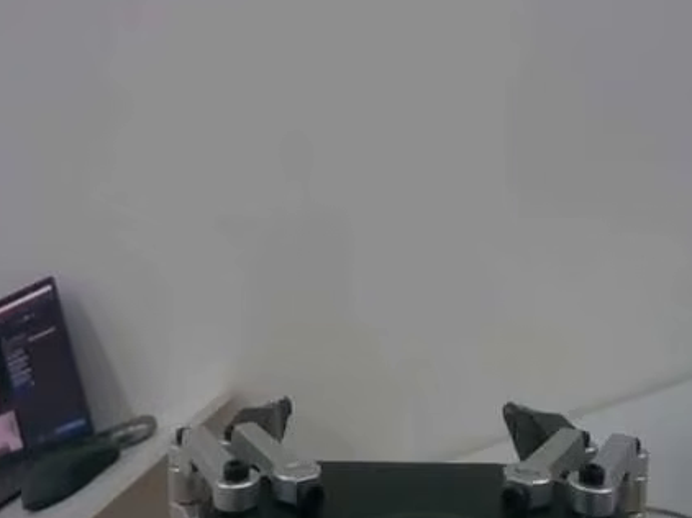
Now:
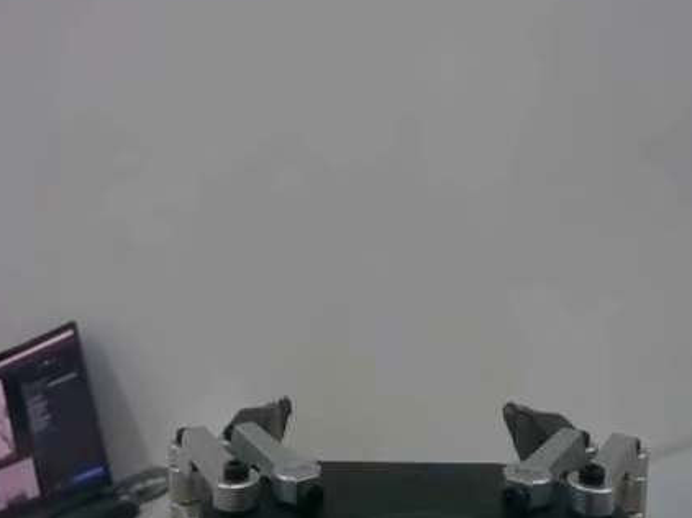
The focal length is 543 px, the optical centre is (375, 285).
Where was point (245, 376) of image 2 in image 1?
[223, 329]
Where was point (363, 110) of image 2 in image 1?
[338, 61]
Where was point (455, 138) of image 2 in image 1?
[429, 90]
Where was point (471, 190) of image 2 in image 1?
[445, 143]
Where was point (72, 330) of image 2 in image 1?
[51, 285]
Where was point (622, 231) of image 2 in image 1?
[592, 184]
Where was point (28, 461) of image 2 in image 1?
[10, 414]
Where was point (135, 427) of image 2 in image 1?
[116, 380]
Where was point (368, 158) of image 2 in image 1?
[343, 110]
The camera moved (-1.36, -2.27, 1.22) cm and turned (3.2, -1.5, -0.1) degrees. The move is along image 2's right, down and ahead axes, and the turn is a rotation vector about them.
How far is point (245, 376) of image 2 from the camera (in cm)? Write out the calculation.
In image 1: (223, 329)
Lens distortion: small
Corrected for the turn = (223, 329) rotated by (-3.2, 1.5, 0.1) degrees = (237, 359)
Disparity in y = 359 − 376 = -17 px
Pixels from centre = 359 − 285 = 74 px
Depth = (focal length × move down − pixels from centre × move ahead) ÷ disparity = (543 × (-2.27) − 74 × 1.22) ÷ (-17) = (-1232.61 − 90.28) ÷ (-17) = -1322.89 ÷ (-17) = 77.8 cm
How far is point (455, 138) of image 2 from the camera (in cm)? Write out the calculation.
In image 1: (429, 90)
Lens distortion: small
Corrected for the turn = (429, 90) rotated by (-3.2, 1.5, 0.1) degrees = (443, 123)
Disparity in y = 123 − 138 = -15 px
Pixels from centre = 123 − 285 = -162 px
Depth = (focal length × move down − pixels from centre × move ahead) ÷ disparity = (543 × (-2.27) − (-162) × 1.22) ÷ (-15) = (-1232.61 − (-197.64)) ÷ (-15) = -1034.97 ÷ (-15) = 69.0 cm
